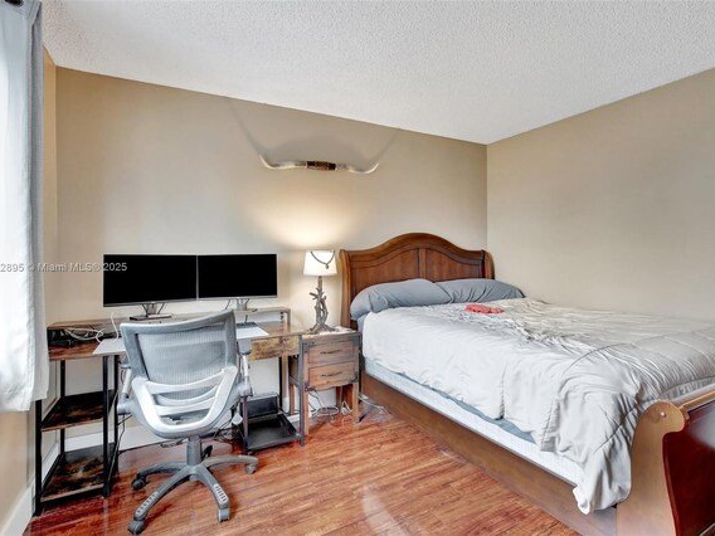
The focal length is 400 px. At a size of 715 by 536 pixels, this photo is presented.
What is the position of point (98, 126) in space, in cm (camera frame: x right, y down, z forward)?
(-173, -95, 273)

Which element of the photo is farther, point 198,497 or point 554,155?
point 554,155

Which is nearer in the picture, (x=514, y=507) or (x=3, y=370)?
(x=3, y=370)

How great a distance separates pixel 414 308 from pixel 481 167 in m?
2.12

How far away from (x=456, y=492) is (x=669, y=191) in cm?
264

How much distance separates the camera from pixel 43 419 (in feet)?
7.15

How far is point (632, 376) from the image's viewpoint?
1619 millimetres

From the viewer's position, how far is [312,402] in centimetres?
339

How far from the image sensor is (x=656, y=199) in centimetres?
300

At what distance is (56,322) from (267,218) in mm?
1552

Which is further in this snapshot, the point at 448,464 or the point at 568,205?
the point at 568,205

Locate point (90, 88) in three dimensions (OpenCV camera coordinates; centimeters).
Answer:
(-177, -119, 271)

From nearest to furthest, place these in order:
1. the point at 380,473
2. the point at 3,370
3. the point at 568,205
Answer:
1. the point at 3,370
2. the point at 380,473
3. the point at 568,205

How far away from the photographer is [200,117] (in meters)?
3.03

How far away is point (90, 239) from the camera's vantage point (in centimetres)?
271

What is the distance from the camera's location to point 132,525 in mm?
1887

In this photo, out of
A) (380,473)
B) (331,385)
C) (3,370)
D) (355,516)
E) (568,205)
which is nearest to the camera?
(3,370)

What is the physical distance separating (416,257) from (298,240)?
1196mm

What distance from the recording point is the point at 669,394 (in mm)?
1662

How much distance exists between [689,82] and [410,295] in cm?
254

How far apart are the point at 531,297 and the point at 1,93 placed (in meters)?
4.11

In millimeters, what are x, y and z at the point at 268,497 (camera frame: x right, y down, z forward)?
(-470, 1219, 2144)

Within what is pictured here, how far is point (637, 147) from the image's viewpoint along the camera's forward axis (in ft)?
10.2
